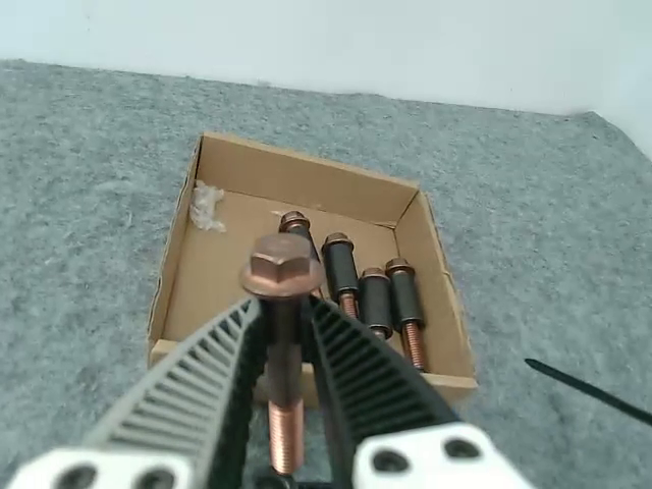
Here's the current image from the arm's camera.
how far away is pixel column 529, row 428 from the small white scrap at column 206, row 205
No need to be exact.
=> They're about 229 mm apart.
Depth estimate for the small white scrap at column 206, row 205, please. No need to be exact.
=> The depth is 285 mm.
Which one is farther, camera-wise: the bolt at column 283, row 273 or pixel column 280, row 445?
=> My answer is pixel column 280, row 445.
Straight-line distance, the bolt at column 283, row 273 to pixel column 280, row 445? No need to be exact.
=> Roughly 65 mm.
